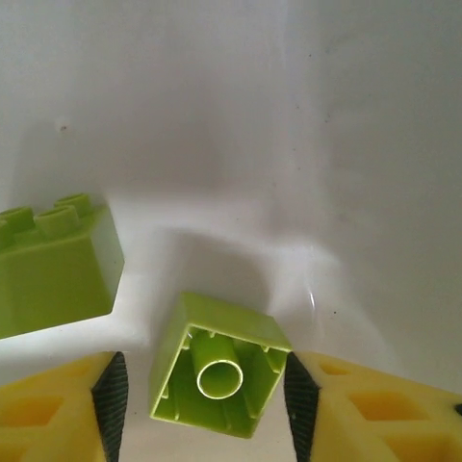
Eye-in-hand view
Operator: How would you describe where the white tray at <291, 115> is, relative to the fingers, on all three gripper axes? Round it.
Robot: 0.02 meters right; 0.06 meters up; 0.04 meters forward.
Operator: Need depth of the light green lego at <219, 360> from the camera. Round it.
Robot: 0.10 meters.
